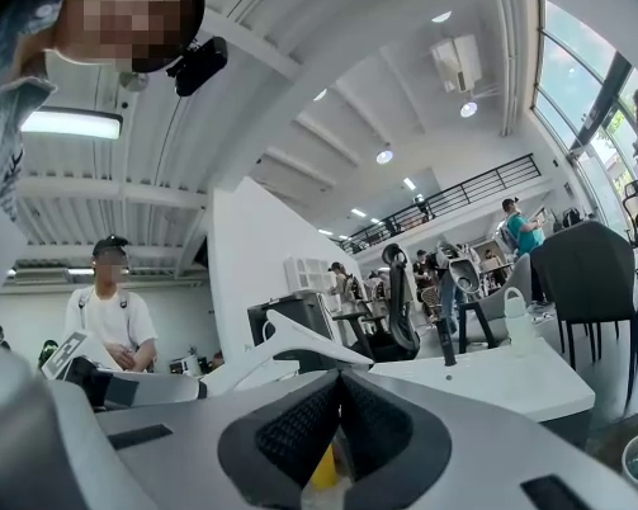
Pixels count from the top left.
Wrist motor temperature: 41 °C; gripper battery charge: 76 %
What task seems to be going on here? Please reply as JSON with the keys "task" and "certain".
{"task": "unclear; a gripper is held near a white surface while people stand or work around the room", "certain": false}
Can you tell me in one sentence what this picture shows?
A wide-angle view past a gripper's dark, textured fingers shows a white, high-ceilinged workspace with several people, chairs, pale tabletops and a railed upper level.
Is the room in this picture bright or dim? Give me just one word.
Bright
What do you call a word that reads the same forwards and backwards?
A palindrome
Depth of the surface at (457,131) from the viewer? Use cm.
In camera coordinates, the surface at (457,131) has a depth of 459 centimeters.
How far is the spot located at (275,344) to the surface at (226,173)? Use cm.
Between the spot located at (275,344) and the surface at (226,173), the distance is 220 centimeters.
Would you say the surface at (429,171) or the surface at (226,173) is farther from the camera?
Of the surface at (429,171) and the surface at (226,173), the more distant from the viewpoint is the surface at (429,171).
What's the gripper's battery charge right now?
76 %
Quick sanity check: the spot located at (275,344) more than 40 centimeters out from the camera? (yes/no)
no
